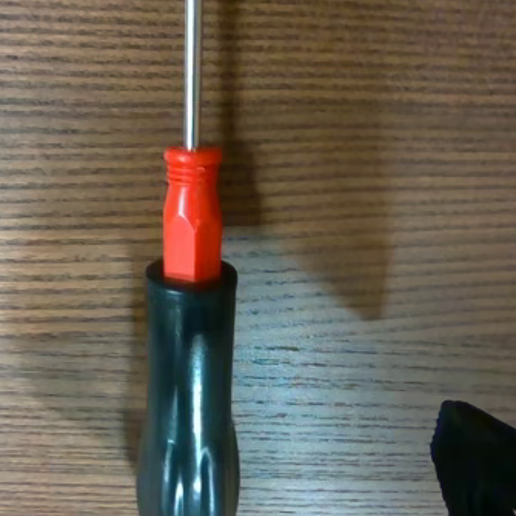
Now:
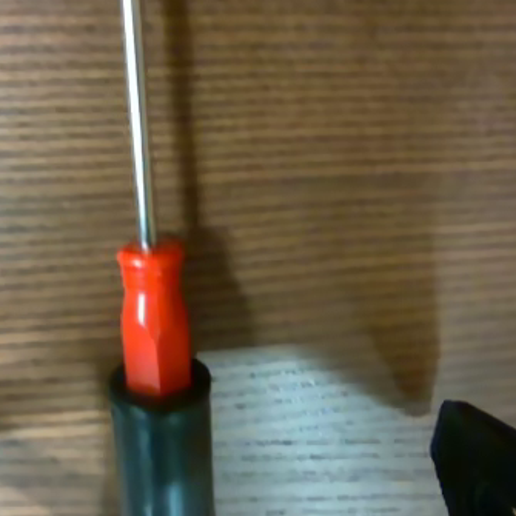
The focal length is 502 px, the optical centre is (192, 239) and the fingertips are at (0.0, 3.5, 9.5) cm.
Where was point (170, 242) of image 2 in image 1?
[209, 147]
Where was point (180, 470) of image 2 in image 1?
[206, 352]
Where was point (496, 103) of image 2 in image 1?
[501, 42]
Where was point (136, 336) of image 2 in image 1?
[176, 227]
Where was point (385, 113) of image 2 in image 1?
[404, 44]
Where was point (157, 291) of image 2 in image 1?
[199, 186]
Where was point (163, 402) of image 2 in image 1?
[196, 288]
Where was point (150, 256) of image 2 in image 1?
[194, 152]
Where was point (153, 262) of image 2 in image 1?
[197, 158]
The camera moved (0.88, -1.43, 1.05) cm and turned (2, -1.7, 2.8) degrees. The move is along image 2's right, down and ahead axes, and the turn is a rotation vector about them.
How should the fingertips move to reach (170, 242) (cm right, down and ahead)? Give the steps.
In image 1: (209, 147)
Lens distortion: small
Without the rotation = (209, 147) rotated by (-2, 1.7, -2.8) degrees = (220, 164)
Disparity in y = 164 - 242 = -78 px
Pixels from centre = 164 - 239 = -75 px
Depth = (focal length * move down - pixels from centre * move ahead) / disparity = (502 * (-1.43) - (-75) * 1.05) / (-78) = (-717.86 - (-78.75)) / (-78) = -639.11 / (-78) = 8.2 cm
Right of the camera = (x - centre x) * depth / focal length = (170 - 192) * 8.2 / 502 = -0.4 cm
Down from the camera = (y - centre y) * depth / focal length = (242 - 239) * 8.2 / 502 = 0.0 cm
Offset = (right, down, depth) - fingertips = (-0.4, 0.0, 8.2) - (0.0, 3.5, 9.5) = (-0.4, -3.5, -1.3) cm
Would closing now pinch that exact spot? no
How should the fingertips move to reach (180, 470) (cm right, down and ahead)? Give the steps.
In image 1: (206, 352)
Lens distortion: small
Without the rotation = (206, 352) rotated by (-2, 1.7, -2.8) degrees = (227, 370)
Disparity in y = 370 - 470 = -100 px
Pixels from centre = 370 - 239 = 131 px
Depth = (focal length * move down - pixels from centre * move ahead) / disparity = (502 * (-1.43) - 131 * 1.05) / (-100) = (-717.86 - 137.55) / (-100) = -855.41 / (-100) = 8.6 cm
Right of the camera = (x - centre x) * depth / focal length = (180 - 192) * 8.6 / 502 = -0.2 cm
Down from the camera = (y - centre y) * depth / focal length = (470 - 239) * 8.6 / 502 = 4.0 cm
Offset = (right, down, depth) - fingertips = (-0.2, 4.0, 8.6) - (0.0, 3.5, 9.5) = (-0.2, 0.5, -0.9) cm
Would closing now pinch that exact spot? yes
